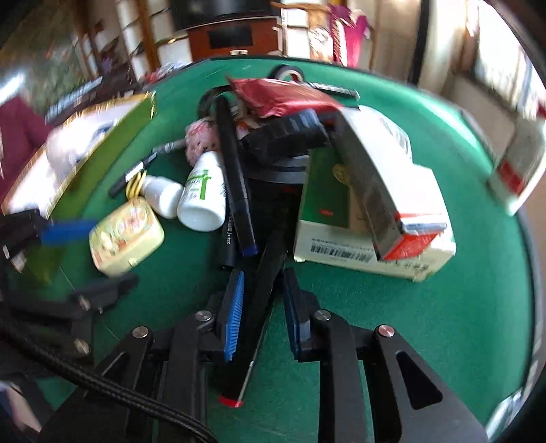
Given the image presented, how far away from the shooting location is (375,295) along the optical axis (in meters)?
0.127

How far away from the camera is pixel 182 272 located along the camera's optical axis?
5.63 inches

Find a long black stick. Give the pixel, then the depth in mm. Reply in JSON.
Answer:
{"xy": [269, 258], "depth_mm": 131}

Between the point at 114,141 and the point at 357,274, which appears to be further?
the point at 114,141

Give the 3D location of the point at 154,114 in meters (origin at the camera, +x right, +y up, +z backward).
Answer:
(-0.186, 0.195, -0.294)

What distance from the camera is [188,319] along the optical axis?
0.250 ft

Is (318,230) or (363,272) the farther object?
(363,272)

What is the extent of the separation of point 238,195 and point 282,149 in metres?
0.047

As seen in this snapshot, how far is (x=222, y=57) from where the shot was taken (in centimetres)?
52.1

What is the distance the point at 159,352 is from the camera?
63mm

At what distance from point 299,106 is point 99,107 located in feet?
1.268

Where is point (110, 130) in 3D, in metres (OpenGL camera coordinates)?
(-0.202, 0.130, -0.206)

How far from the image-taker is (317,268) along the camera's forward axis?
14.1 cm

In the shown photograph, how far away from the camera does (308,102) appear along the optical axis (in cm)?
16.8

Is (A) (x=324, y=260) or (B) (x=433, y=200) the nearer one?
(B) (x=433, y=200)

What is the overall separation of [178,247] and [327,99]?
8.16 inches

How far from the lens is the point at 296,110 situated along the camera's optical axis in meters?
0.162

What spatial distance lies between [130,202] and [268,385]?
17.8 centimetres
